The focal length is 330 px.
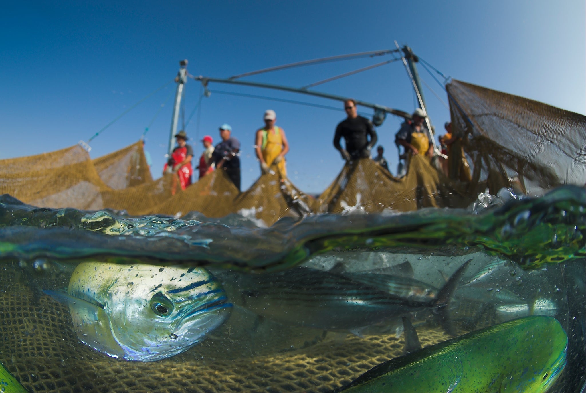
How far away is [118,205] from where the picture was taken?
16.9ft

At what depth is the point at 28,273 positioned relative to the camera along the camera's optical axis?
1154 mm

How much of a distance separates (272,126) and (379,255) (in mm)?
5265

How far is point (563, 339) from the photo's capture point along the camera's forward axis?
1.10 m

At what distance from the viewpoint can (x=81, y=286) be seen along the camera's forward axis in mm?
1102

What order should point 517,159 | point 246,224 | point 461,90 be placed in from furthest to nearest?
point 461,90, point 246,224, point 517,159

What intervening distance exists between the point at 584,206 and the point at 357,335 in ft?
2.81

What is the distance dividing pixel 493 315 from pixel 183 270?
1119 mm

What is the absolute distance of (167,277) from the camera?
3.55 ft

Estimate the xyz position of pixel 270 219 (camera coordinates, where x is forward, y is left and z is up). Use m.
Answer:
(4.93, 0.34, -0.35)

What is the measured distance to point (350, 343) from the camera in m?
1.20

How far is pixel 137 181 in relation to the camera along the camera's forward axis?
21.2 ft

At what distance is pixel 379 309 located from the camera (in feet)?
3.85

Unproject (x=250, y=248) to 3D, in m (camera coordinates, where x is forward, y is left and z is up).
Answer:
(1.08, 0.14, -0.17)

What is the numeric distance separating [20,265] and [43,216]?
416mm

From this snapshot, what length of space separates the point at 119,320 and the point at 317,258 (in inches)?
26.8

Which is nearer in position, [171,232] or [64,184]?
[171,232]

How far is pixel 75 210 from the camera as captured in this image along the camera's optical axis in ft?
5.14

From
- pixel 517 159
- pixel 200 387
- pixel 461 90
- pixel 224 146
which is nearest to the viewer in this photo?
pixel 200 387

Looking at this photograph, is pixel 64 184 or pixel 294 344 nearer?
pixel 294 344

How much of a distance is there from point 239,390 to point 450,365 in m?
0.64

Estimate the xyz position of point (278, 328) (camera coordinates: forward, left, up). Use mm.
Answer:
(1147, 49, -461)

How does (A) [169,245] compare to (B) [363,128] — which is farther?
(B) [363,128]
